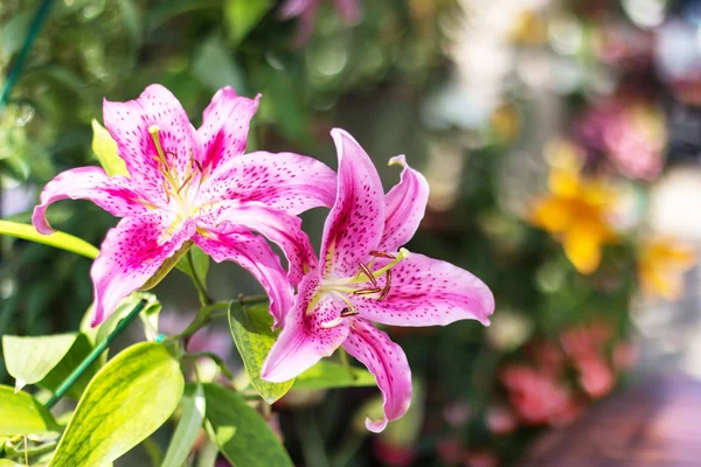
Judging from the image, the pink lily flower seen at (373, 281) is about 6.8 in long.
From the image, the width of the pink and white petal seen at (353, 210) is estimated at 1.3 in.
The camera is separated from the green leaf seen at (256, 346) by 24.8 in.
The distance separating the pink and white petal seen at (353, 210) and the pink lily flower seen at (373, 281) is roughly 1.8 in.
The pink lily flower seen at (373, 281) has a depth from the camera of 25.3 in.
